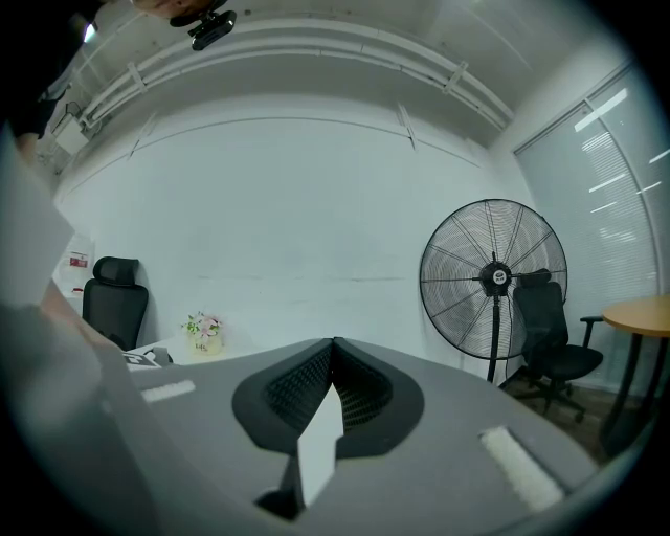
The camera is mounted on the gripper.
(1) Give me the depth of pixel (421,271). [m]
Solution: 0.771 m
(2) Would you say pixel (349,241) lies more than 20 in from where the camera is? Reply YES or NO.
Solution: YES
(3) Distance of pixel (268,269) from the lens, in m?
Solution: 0.675 m
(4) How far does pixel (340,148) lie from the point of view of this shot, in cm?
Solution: 84.1 cm
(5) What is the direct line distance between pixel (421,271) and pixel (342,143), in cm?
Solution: 89.1 cm
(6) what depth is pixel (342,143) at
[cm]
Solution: 84.9 cm
